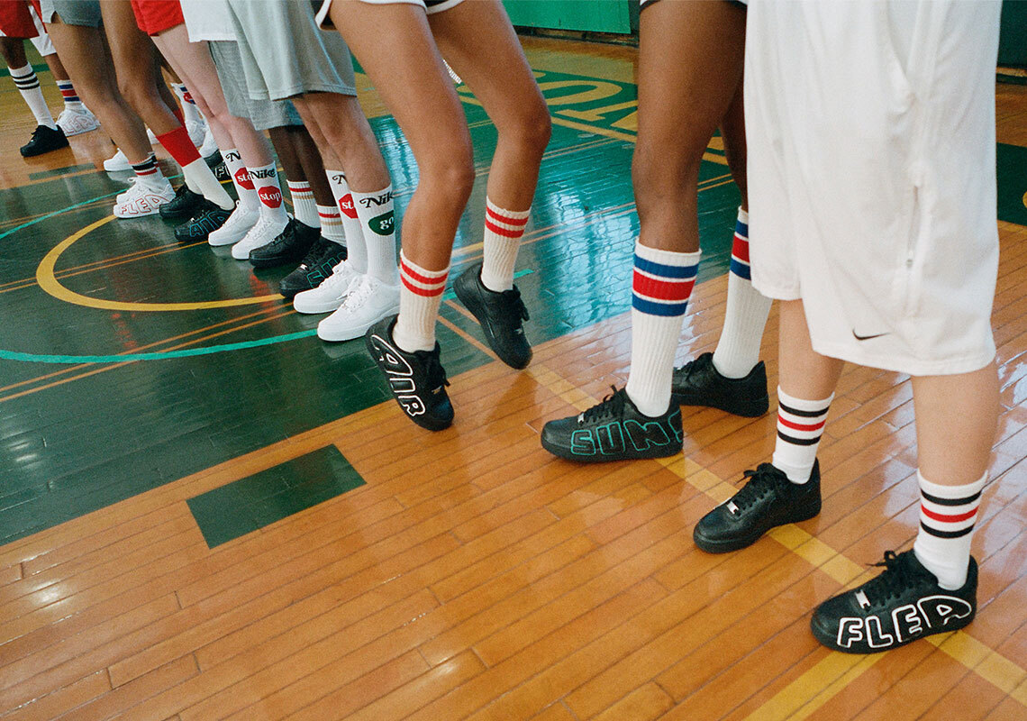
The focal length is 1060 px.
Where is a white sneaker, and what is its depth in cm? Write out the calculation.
Pixel: (360, 309)
Opposite edges: (321, 338), (397, 286)
Apparent span = √((397 - 321)² + (338 - 286)²) = 92 px
Real span ≈ 24.0 cm
Depth = focal length · real span / apparent span = 1060 · 24.0 / 92 = 276.5 cm
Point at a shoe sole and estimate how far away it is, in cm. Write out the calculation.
Pixel: (603, 458)
Opposite edges: (542, 447), (680, 451)
Apparent span = √((680 - 542)² + (451 - 447)²) = 138 px
Real span ≈ 26.9 cm
Depth = focal length · real span / apparent span = 1060 · 26.9 / 138 = 206.6 cm
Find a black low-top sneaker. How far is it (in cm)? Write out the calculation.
Pixel: (894, 608)
Opposite edges: (812, 629), (976, 588)
Apparent span = √((976 - 812)² + (629 - 588)²) = 169 px
Real span ≈ 25.8 cm
Depth = focal length · real span / apparent span = 1060 · 25.8 / 169 = 161.8 cm
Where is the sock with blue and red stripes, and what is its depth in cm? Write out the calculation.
Pixel: (658, 323)
Opposite edges: (647, 415), (666, 250)
Apparent span = √((666 - 647)² + (415 - 250)²) = 166 px
Real span ≈ 30.1 cm
Depth = focal length · real span / apparent span = 1060 · 30.1 / 166 = 192.2 cm
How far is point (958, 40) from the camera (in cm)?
135.2
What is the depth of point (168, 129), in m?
3.587
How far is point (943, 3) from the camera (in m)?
1.341
